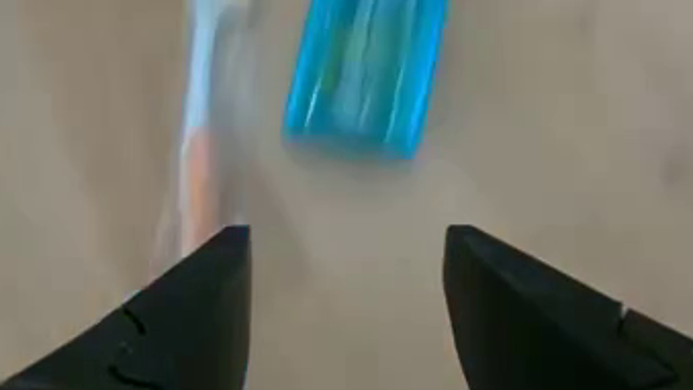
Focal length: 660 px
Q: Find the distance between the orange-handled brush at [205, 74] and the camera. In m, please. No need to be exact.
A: 0.18 meters
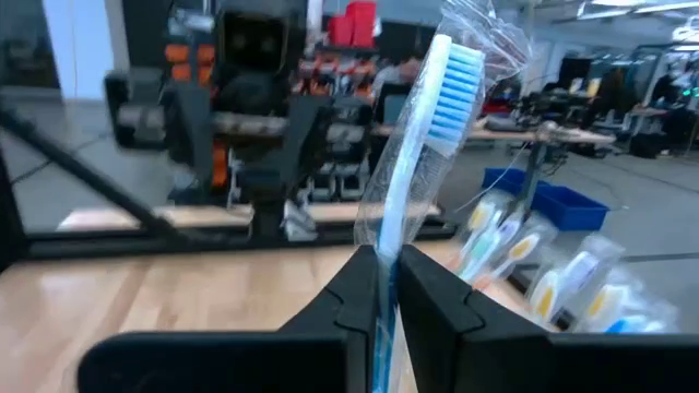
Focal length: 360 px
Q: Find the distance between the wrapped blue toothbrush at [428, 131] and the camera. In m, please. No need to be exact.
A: 0.10 meters
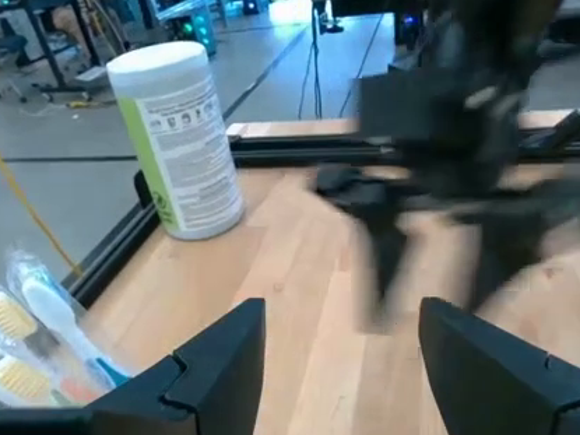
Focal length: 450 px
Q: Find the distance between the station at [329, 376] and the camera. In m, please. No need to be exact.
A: 0.36 meters
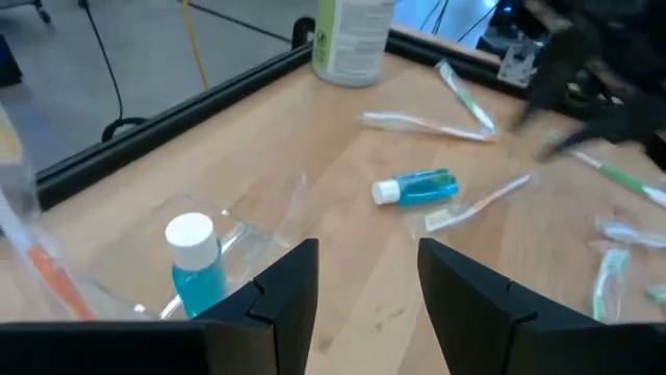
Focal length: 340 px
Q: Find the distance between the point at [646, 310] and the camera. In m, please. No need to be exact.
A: 0.29 meters
